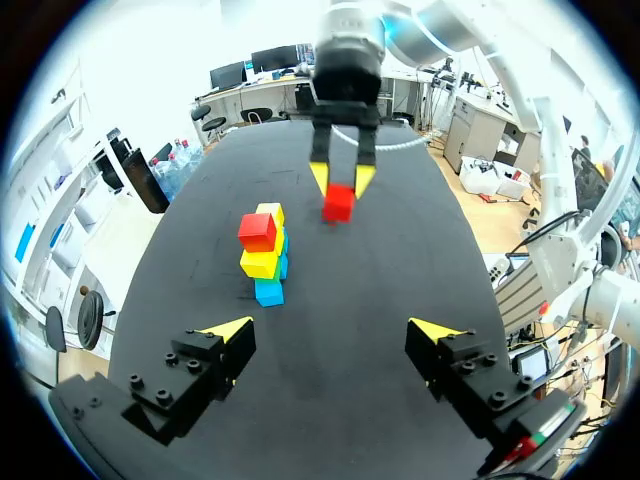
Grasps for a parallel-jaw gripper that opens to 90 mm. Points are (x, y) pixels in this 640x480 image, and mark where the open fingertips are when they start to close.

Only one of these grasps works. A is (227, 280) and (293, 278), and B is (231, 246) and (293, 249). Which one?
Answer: B

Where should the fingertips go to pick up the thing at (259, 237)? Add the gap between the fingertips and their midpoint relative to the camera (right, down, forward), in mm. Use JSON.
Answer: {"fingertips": [[236, 241], [293, 243]], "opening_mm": 69, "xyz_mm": [-73, -2, 223]}

